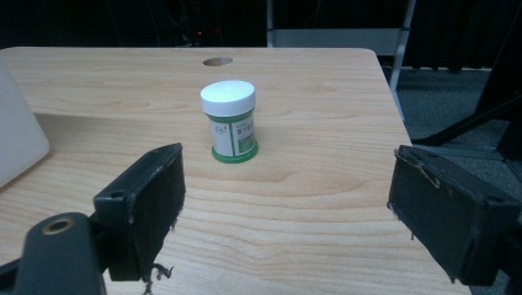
### What's the white cap seen at column 227, row 95's width? I need it in mm.
39

### Tell me how far into the scene the white cap seen at column 227, row 95 sits, measured from the camera. I need it in mm.
191

